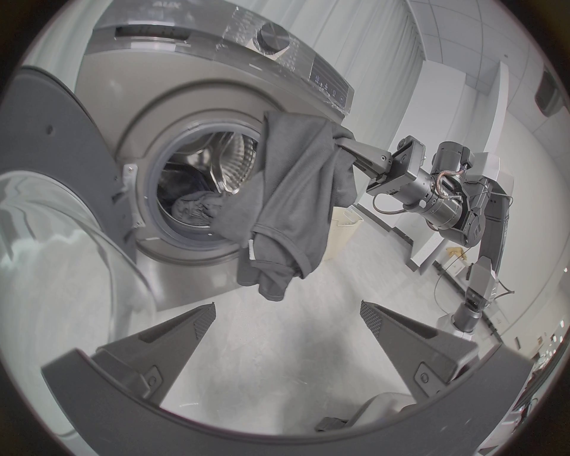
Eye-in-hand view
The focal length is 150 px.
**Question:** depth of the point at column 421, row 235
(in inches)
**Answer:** approximately 69 inches

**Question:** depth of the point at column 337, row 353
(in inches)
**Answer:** approximately 21 inches

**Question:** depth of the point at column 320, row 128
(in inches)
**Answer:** approximately 6 inches

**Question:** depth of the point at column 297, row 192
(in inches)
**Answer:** approximately 7 inches

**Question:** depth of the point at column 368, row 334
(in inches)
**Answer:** approximately 26 inches

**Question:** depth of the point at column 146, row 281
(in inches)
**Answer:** approximately 12 inches

